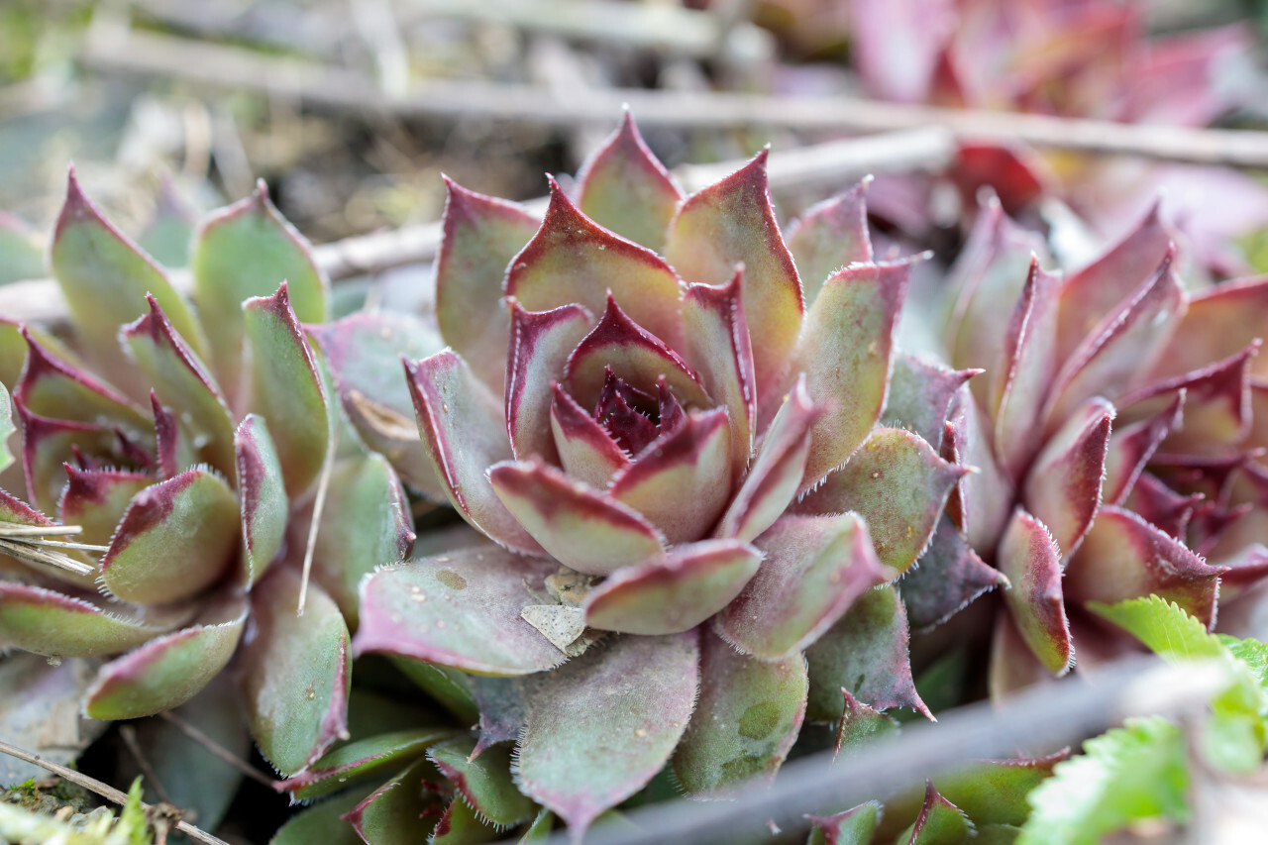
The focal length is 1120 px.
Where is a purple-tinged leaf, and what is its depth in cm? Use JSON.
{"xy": [753, 247], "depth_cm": 14.0}
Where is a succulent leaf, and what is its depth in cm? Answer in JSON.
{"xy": [605, 733], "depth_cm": 12.9}
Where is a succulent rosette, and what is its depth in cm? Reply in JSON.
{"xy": [664, 478], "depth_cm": 12.6}
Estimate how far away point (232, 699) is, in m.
0.15
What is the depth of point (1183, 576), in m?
0.14
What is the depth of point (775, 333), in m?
0.14
